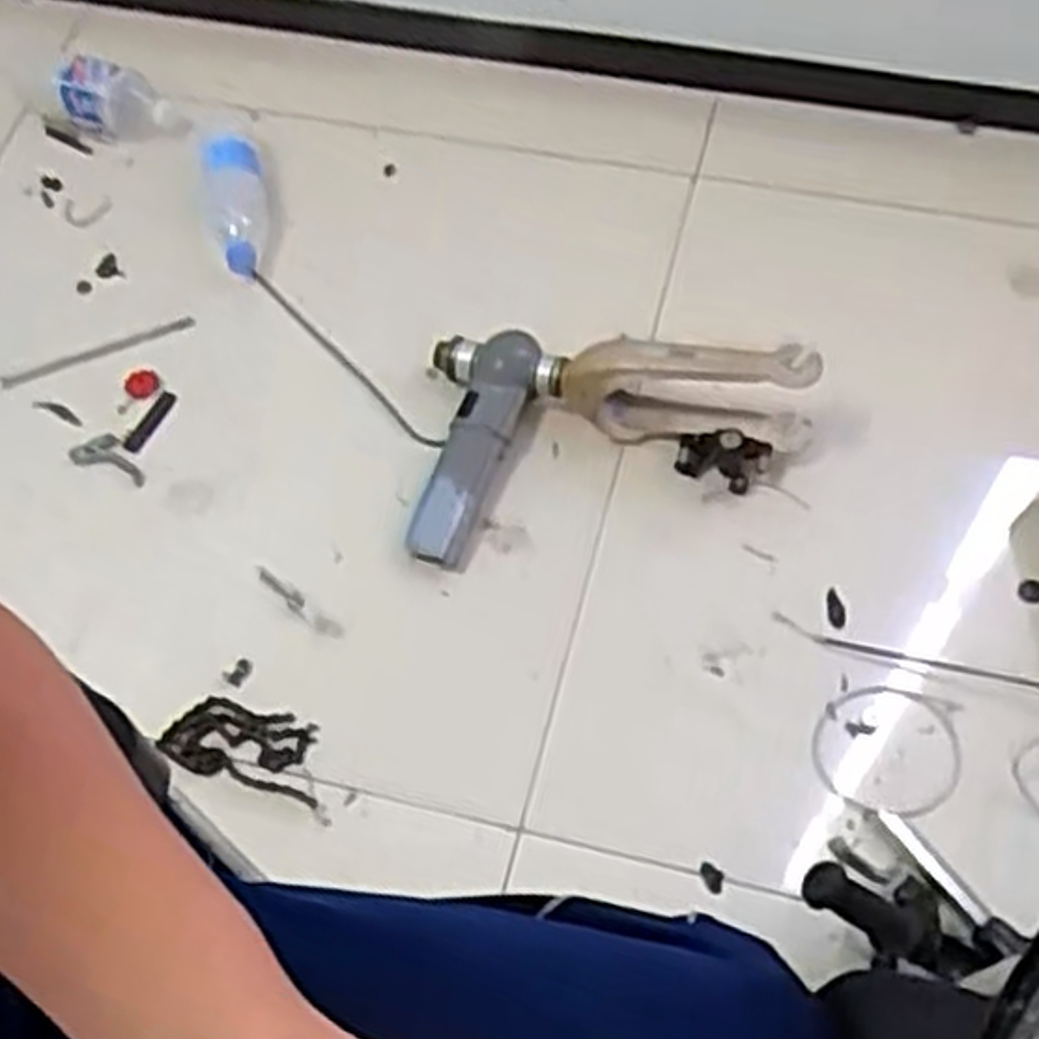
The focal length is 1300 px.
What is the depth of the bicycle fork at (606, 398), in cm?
127.9
